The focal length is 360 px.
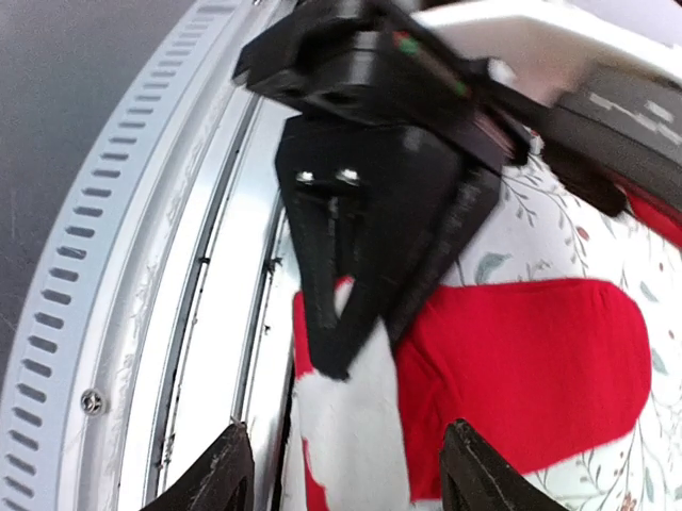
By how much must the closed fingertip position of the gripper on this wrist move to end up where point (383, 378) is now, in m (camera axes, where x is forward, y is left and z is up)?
(0.014, -0.011, 0.014)

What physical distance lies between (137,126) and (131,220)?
0.199 feet

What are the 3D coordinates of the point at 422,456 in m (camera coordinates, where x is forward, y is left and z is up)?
(0.122, -0.030, -0.078)

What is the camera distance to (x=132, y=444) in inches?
4.34

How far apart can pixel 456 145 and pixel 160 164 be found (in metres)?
0.140

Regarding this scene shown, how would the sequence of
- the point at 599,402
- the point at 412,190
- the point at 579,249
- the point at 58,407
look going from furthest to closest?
the point at 579,249
the point at 599,402
the point at 58,407
the point at 412,190

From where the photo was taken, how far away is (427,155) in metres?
0.083

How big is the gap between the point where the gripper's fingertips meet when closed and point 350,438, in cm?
0.9

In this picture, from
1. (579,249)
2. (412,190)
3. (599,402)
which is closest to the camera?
(412,190)

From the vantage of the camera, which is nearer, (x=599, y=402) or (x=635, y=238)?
(x=599, y=402)

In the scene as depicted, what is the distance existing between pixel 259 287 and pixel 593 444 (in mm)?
171

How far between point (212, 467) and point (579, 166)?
102 mm

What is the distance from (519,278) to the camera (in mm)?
165

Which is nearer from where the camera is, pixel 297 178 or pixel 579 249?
pixel 297 178

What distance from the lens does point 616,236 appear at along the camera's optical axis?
189mm

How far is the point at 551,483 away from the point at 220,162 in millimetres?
220

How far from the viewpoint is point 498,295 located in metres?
0.154

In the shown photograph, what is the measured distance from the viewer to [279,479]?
11.6cm

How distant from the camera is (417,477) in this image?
0.387 feet

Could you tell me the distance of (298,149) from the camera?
0.373 ft

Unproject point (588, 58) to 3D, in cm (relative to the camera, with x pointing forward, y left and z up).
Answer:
(5.8, -5.3, 4.2)

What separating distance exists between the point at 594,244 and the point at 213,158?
219 millimetres

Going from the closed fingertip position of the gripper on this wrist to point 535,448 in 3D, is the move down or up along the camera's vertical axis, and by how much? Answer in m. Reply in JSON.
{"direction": "down", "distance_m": 0.032}

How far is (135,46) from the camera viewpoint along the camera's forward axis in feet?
0.645

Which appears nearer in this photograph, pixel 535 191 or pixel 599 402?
pixel 599 402

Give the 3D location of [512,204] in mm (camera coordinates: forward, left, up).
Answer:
(183, -93, 27)

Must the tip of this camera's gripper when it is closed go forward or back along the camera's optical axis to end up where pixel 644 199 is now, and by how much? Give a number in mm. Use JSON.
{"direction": "back", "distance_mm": 41}
